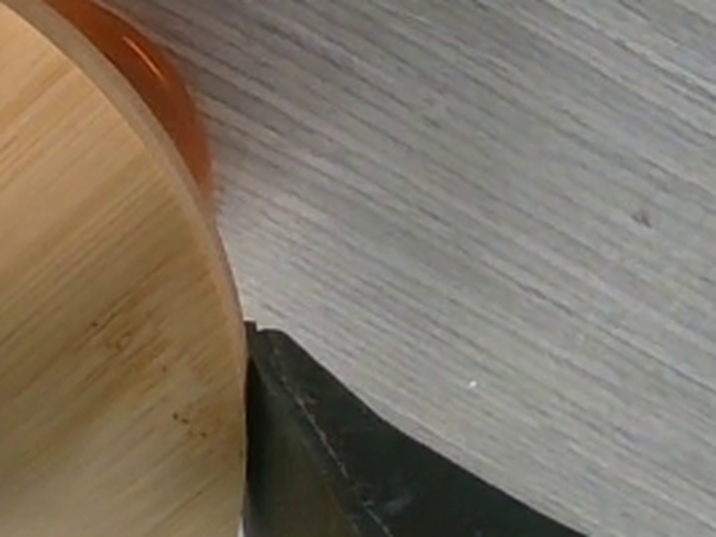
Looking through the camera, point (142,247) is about 0.12 m away.
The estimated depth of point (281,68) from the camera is 0.25 m.
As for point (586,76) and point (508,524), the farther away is point (586,76).
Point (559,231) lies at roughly 0.27 m from the camera.
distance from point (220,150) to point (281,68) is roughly 0.02 m
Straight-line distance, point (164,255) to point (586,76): 0.16 m.
